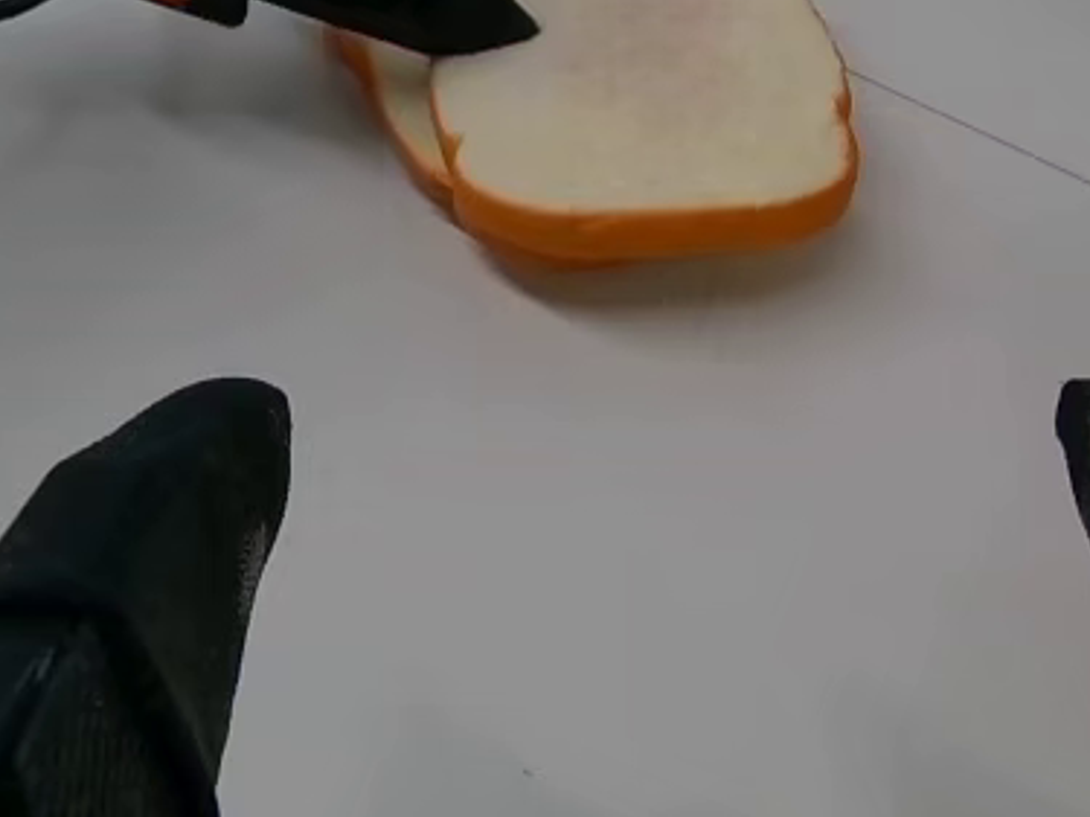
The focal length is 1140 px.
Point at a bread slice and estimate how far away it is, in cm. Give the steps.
Pixel: (669, 123)
Edges: (431, 96), (843, 76)
Apparent size = √((843 - 431)² + (96 - 76)²) = 412 px
Real size ≈ 11.1 cm
Depth = focal length · real size / apparent size = 1140 · 11.1 / 412 = 30.7 cm
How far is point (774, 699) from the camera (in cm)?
21.3
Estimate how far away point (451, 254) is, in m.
0.30
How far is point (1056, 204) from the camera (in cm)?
30.9
